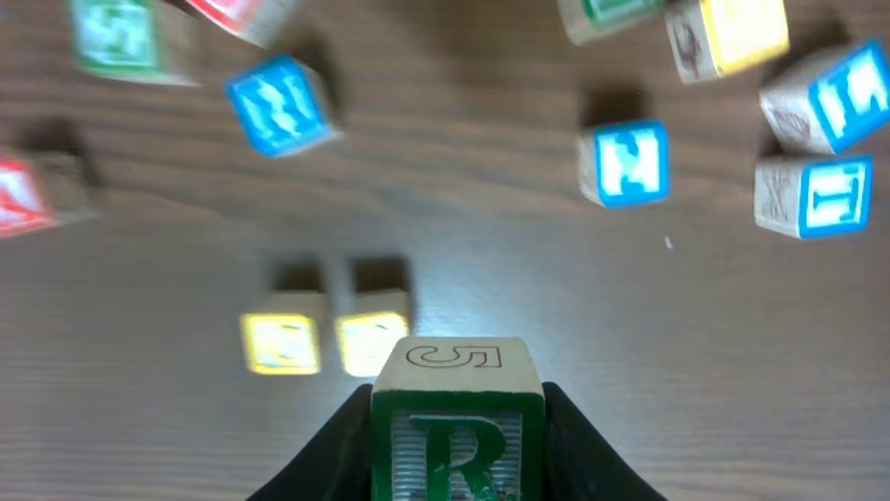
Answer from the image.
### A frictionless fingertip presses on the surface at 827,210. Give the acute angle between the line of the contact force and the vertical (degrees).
1

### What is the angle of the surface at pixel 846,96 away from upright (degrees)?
90

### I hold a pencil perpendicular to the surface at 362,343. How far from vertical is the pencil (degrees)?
3

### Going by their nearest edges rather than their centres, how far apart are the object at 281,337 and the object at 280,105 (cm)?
7

